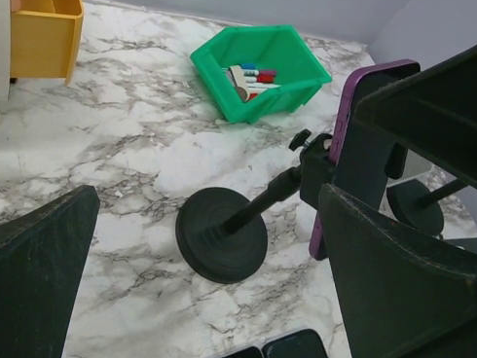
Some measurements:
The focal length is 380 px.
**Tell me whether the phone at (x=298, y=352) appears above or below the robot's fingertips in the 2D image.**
In the 2D image, the phone at (x=298, y=352) is below the robot's fingertips.

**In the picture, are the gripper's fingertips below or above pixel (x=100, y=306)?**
The gripper's fingertips appear above pixel (x=100, y=306) in the picture.

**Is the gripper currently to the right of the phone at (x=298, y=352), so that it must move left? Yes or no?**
No

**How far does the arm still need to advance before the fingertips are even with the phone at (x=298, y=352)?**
The remaining forward travel before the fingers are even with the phone at (x=298, y=352) is 7 mm.

